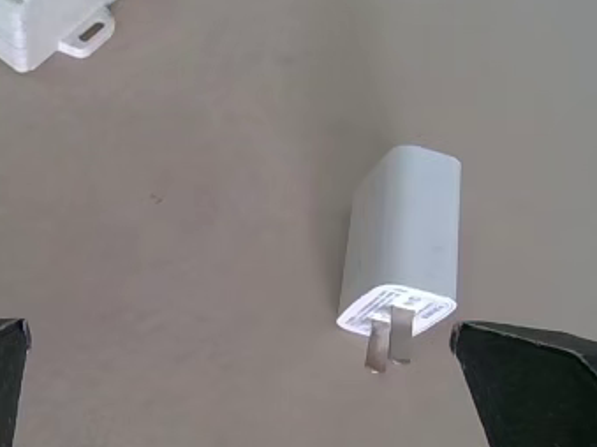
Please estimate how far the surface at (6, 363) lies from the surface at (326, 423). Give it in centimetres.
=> 14.2 centimetres.
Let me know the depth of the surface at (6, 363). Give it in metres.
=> 0.088 metres.
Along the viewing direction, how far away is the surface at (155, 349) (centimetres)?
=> 20.5 centimetres.
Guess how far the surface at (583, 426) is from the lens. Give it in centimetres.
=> 7.8 centimetres.
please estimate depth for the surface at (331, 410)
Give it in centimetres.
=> 21.7 centimetres.
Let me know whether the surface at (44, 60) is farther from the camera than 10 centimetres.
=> Yes.
